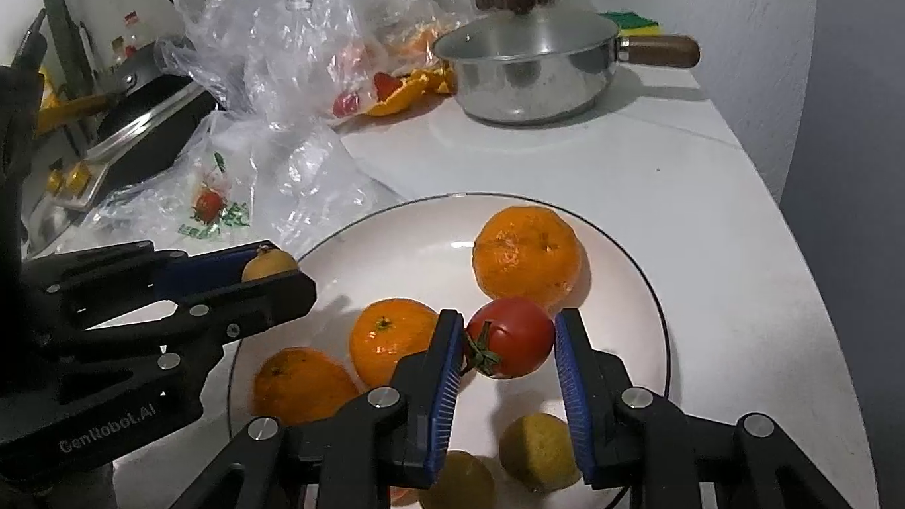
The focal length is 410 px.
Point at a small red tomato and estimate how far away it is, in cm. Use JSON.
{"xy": [508, 334], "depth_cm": 11.0}
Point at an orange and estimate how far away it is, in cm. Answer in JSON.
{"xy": [526, 250], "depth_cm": 15.4}
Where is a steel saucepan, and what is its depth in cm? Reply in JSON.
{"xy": [541, 65], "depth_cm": 28.2}
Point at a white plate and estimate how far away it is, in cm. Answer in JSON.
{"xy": [409, 250], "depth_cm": 20.6}
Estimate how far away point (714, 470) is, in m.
0.061
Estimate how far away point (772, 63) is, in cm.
52.9
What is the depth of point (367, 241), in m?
0.202
